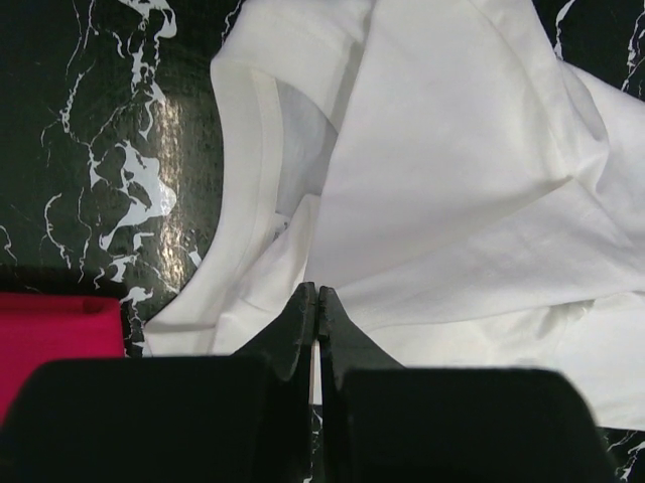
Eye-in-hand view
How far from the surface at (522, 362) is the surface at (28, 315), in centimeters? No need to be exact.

About 30 cm, straight-line.

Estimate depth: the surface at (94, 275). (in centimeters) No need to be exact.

21 cm.

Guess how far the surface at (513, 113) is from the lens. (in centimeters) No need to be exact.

Roughly 20 cm.

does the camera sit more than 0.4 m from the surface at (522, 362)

No.

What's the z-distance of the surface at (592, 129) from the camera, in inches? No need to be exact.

The surface at (592, 129) sits about 8 in away.

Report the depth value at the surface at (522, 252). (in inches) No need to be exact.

Roughly 9 in.

